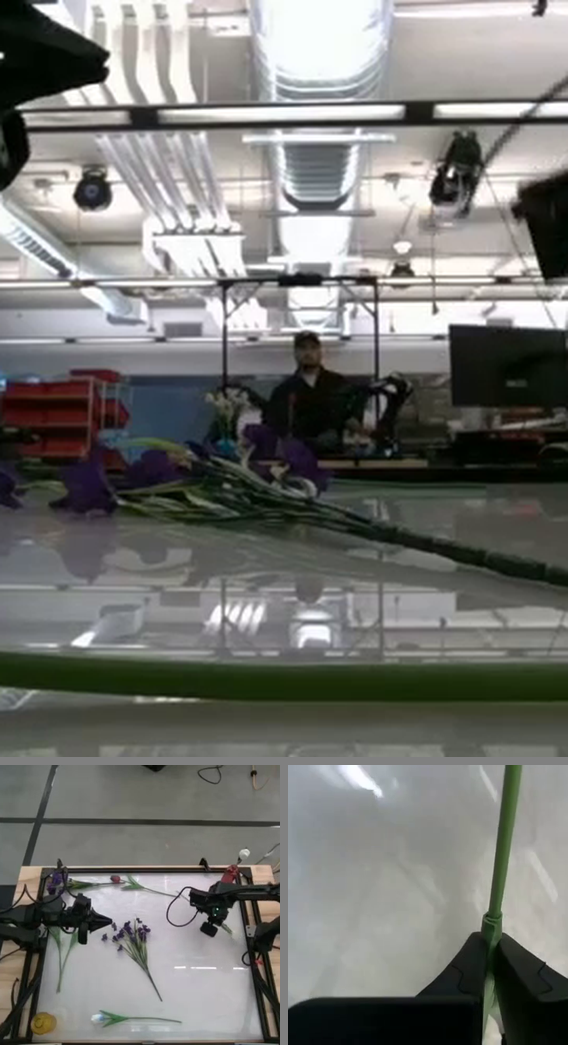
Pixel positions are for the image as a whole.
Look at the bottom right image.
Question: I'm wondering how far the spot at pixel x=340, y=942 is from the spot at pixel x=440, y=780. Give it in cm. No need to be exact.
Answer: 10 centimetres

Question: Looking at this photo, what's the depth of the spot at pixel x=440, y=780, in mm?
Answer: 112 millimetres

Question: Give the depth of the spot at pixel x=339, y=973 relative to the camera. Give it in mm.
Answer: 169 millimetres

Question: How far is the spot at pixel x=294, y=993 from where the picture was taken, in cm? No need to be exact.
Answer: 18 centimetres

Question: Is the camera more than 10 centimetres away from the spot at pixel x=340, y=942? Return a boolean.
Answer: true

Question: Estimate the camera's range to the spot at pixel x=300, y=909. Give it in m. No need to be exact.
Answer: 0.15 metres

